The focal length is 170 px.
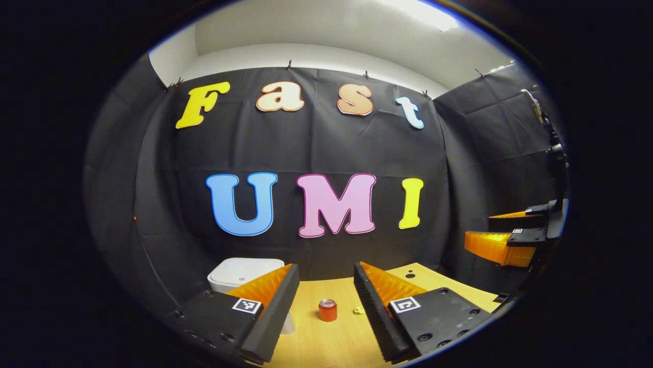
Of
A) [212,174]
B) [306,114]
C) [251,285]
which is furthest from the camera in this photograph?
[306,114]

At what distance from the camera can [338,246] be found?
28.53 inches

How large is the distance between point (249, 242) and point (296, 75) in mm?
1025

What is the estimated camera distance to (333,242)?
28.37 inches

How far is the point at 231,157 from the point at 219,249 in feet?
1.69

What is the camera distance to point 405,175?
761mm

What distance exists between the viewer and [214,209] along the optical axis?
0.61 m

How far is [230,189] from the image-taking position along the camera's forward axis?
2.066 feet

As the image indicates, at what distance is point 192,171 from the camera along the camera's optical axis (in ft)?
1.91

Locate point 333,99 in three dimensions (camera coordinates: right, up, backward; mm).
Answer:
(40, 515, -731)

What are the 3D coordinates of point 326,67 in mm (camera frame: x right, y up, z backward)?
(0, 837, -752)

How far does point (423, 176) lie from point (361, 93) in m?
0.62

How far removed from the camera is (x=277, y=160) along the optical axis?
684 mm

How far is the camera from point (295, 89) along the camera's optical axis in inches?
27.69

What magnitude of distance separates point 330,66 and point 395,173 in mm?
838

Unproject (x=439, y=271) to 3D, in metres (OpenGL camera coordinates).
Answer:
(0.787, -0.660, -0.786)

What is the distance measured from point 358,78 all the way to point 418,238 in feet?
3.69

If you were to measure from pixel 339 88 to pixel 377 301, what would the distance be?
0.96 meters

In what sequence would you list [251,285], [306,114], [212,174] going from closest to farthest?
[251,285]
[212,174]
[306,114]

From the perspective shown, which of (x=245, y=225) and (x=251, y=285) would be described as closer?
(x=251, y=285)

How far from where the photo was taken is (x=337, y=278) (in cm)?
74.2

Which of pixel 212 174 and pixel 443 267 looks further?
pixel 443 267
